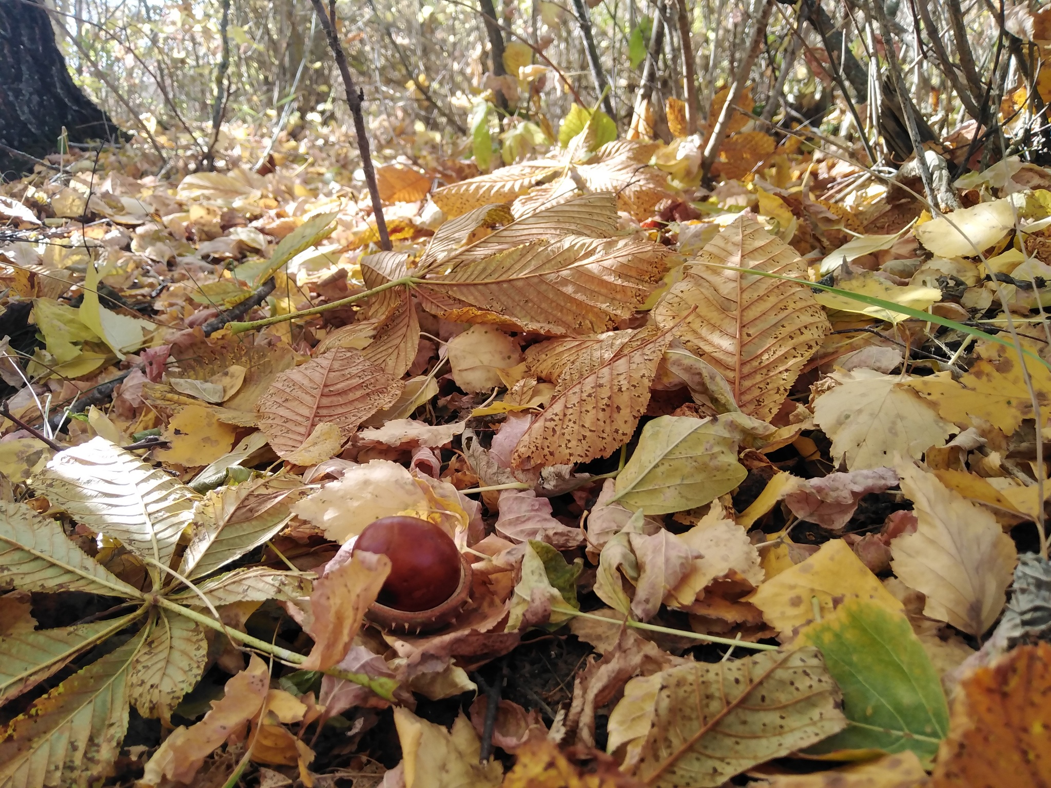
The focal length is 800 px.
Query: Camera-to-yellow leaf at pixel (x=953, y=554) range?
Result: 21.7 centimetres
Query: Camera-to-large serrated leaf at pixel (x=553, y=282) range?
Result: 34.9 centimetres
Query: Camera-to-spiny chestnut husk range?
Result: 22.8 centimetres
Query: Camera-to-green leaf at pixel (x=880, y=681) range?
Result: 19.3 centimetres
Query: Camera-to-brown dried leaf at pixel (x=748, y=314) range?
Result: 32.1 centimetres
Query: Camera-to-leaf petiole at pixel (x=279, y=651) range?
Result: 22.5 centimetres
